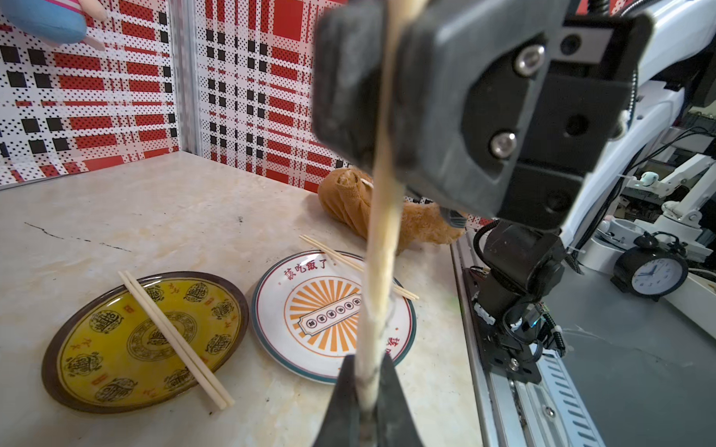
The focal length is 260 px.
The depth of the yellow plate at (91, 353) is 9.3 in.
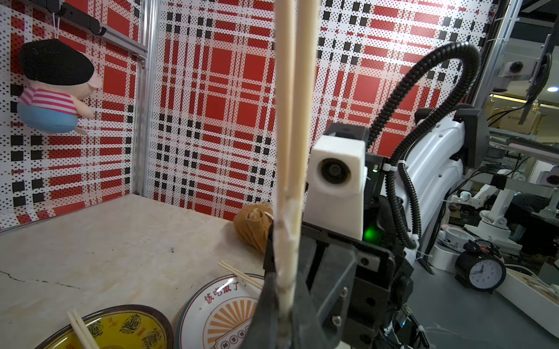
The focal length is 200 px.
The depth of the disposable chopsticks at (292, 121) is 2.0 in.
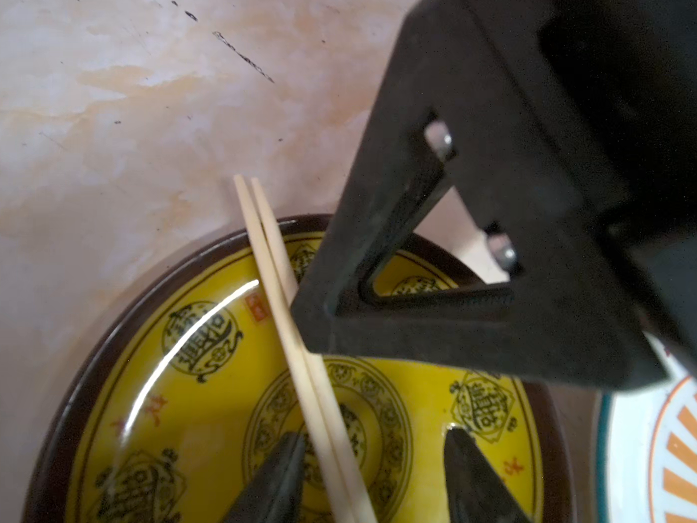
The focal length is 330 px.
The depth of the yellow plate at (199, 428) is 4.3 in.
